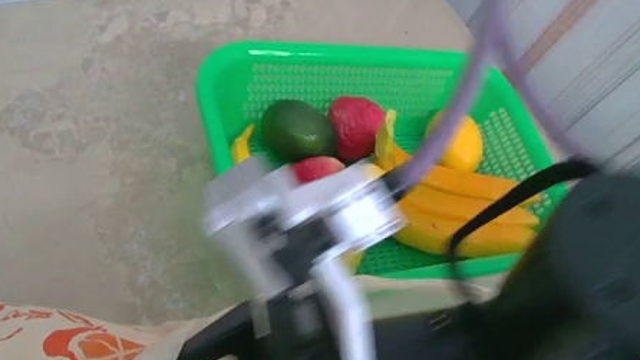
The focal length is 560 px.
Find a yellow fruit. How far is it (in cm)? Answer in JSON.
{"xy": [462, 155], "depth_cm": 63.3}
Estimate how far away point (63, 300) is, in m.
0.454
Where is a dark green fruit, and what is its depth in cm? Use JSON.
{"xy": [296, 132], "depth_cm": 55.5}
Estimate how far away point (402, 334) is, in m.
0.213
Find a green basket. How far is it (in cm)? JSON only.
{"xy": [243, 76], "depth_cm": 54.1}
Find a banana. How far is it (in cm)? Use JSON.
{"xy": [243, 144], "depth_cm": 56.0}
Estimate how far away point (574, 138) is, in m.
0.833
